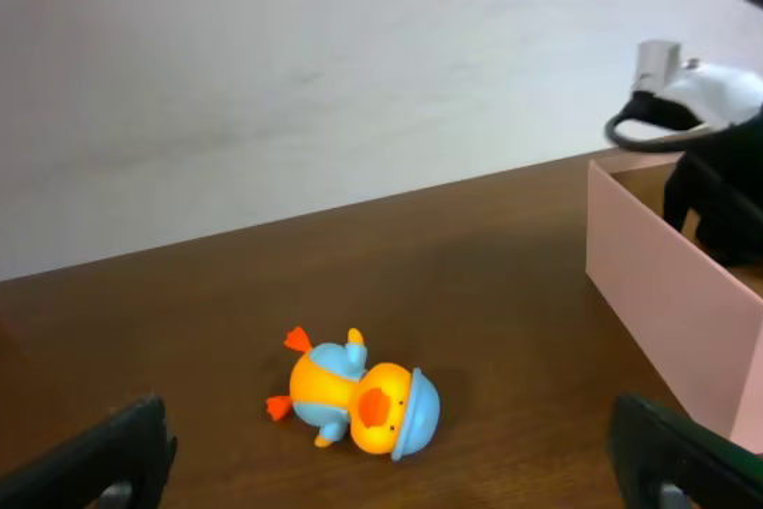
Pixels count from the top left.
What are the components, in m, of the vector that starts at the fingertips and ends at the orange-and-blue duck? Use camera axes x forward, y right, z down.
Answer: (0.174, -0.008, 0.052)
